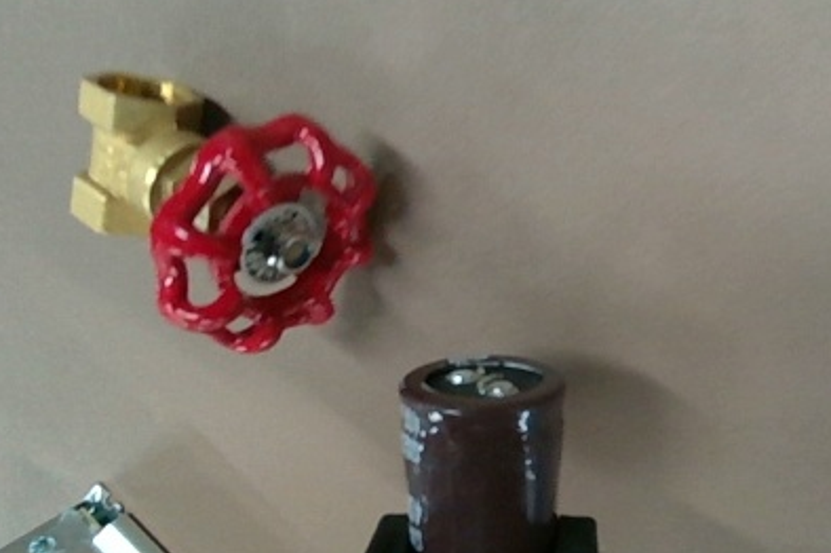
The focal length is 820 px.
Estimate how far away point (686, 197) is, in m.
0.166
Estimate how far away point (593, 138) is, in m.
0.169
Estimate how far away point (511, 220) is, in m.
0.181
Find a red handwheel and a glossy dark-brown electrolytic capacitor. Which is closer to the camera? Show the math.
Red handwheel: at (279, 237), depth ≈ 16.5 cm
Glossy dark-brown electrolytic capacitor: at (479, 416), depth ≈ 13.7 cm
Compare the depths: 13.7 < 16.5
Closer to the camera: glossy dark-brown electrolytic capacitor
